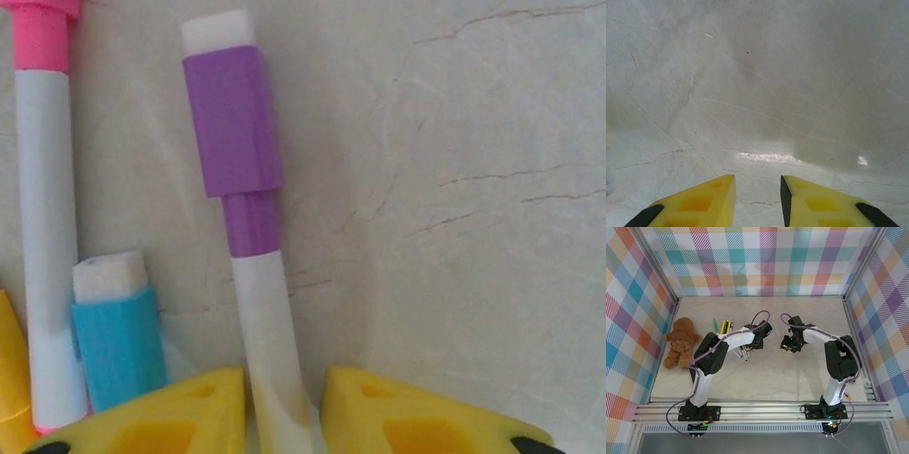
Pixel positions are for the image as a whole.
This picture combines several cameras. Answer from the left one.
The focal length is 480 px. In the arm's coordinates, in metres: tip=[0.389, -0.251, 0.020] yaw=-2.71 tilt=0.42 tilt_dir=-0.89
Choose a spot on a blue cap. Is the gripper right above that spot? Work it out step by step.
Blue cap: pixel (118, 343)
Spot straight below the gripper: (288, 391)
Gap right in the picture ≈ -0.030 m
Gap up in the picture ≈ 0.012 m
Picture right, in the arm's axes = (cos(yaw), sin(yaw)) = (cos(-2.71), sin(-2.71)) = (-0.908, -0.418)
Picture up, in the arm's axes = (-sin(yaw), cos(yaw)) = (0.418, -0.908)
Move = gap right × picture right + gap up × picture up = -0.030 × (-0.908, -0.418) + 0.012 × (0.418, -0.908) = (0.032, 0.002) m
New position = tip + move = (0.389, -0.251) + (0.032, 0.002) = (0.421, -0.249) m
Distance to move = √(0.032² + 0.002²) = 0.032 m
Lined up (within 0.02 m)? 0.032 ≥ 0.02, so no
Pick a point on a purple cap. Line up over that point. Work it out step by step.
Purple cap: pixel (233, 122)
Spot straight below the gripper: (288, 391)
Gap right in the picture ≈ -0.007 m
Gap up in the picture ≈ 0.051 m
Picture right, in the arm's axes = (cos(yaw), sin(yaw)) = (cos(-2.71), sin(-2.71)) = (-0.908, -0.418)
Picture up, in the arm's axes = (-sin(yaw), cos(yaw)) = (0.418, -0.908)
Move = gap right × picture right + gap up × picture up = -0.007 × (-0.908, -0.418) + 0.051 × (0.418, -0.908) = (0.028, -0.043) m
New position = tip + move = (0.389, -0.251) + (0.028, -0.043) = (0.417, -0.294) m
Distance to move = √(0.028² + (-0.043)²) = 0.051 m
Lined up before moving (within 0.02 m)? 0.051 ≥ 0.02, so no
